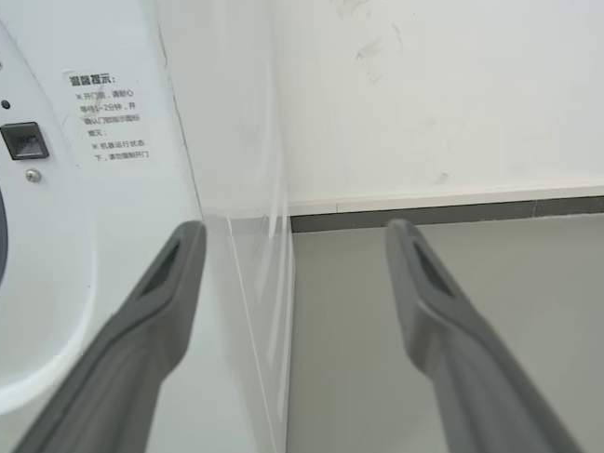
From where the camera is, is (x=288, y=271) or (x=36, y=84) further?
(x=288, y=271)

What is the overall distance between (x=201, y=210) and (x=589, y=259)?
2.724 feet

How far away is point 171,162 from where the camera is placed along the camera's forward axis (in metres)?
0.25

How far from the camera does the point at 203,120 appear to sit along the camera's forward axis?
28.6 centimetres

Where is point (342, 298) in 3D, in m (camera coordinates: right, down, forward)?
(0.070, 0.127, 0.835)

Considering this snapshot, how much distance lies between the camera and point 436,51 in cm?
79.1

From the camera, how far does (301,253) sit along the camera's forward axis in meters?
0.96

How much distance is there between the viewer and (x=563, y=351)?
2.286ft

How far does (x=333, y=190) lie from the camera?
0.96 meters

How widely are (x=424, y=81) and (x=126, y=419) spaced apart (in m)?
0.84

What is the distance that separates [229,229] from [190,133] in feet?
0.33

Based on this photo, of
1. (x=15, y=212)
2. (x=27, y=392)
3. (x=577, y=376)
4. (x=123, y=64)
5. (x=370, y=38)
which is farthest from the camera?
(x=370, y=38)

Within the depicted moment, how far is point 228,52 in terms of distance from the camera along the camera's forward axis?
0.37 metres

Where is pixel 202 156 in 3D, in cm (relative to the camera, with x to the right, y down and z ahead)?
(-6.1, -4.3, 27.6)

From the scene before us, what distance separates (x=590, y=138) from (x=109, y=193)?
89.5cm

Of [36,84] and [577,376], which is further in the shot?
[577,376]

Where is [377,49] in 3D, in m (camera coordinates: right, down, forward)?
(0.130, -0.310, 0.796)

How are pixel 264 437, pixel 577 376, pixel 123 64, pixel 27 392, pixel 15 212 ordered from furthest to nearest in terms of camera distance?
pixel 577 376 > pixel 264 437 > pixel 27 392 > pixel 15 212 > pixel 123 64

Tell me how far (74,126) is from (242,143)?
0.18 meters

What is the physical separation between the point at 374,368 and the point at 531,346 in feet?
0.79

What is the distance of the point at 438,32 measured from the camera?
0.77m

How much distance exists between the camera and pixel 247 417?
0.38m

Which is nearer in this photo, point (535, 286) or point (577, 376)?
point (577, 376)
